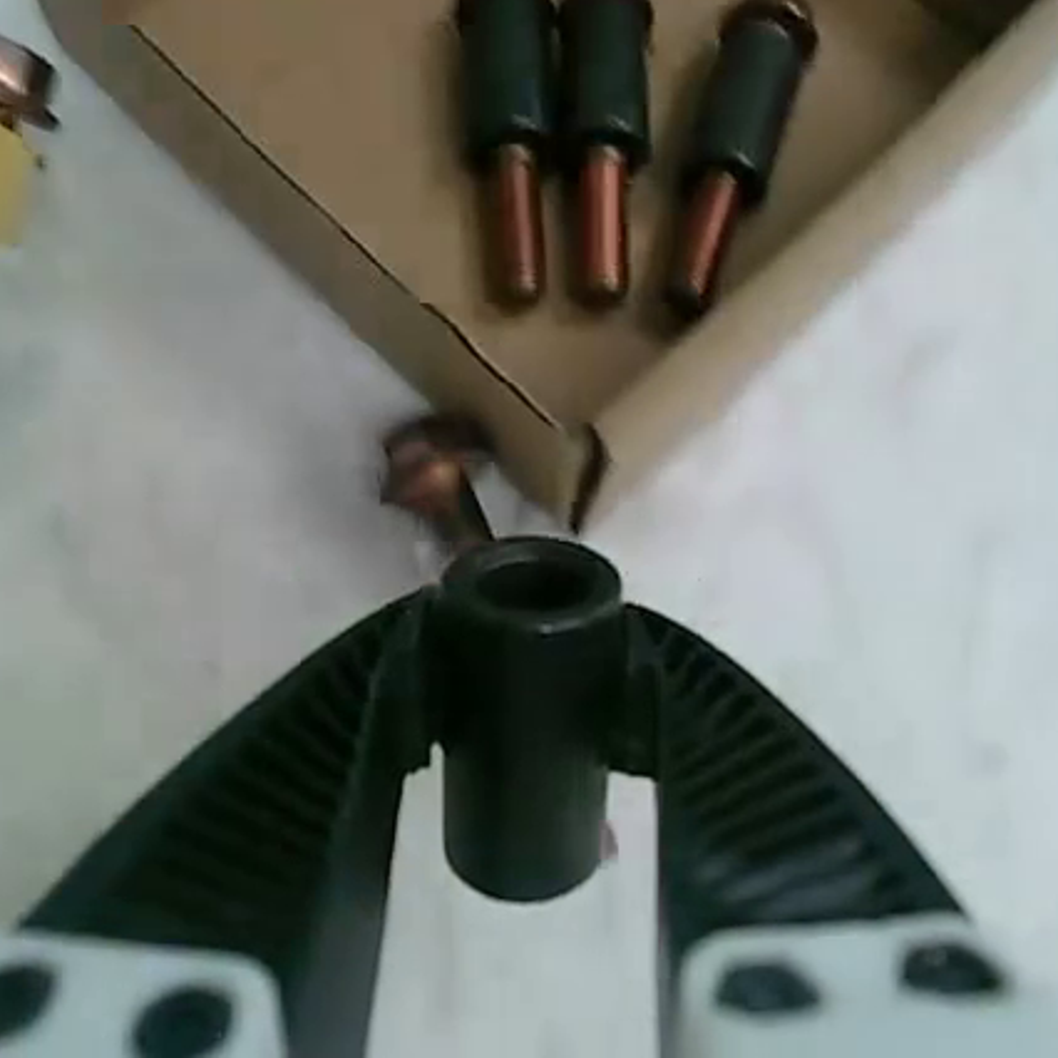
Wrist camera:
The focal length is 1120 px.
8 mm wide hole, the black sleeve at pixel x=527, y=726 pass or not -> No
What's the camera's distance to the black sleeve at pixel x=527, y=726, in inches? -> 4.6 in
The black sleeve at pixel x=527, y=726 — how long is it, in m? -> 0.041 m
